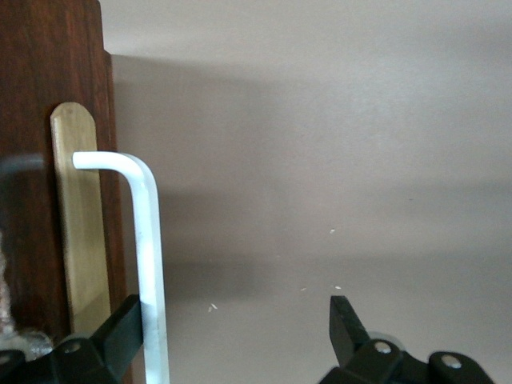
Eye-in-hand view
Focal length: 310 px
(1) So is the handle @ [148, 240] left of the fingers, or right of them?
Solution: left
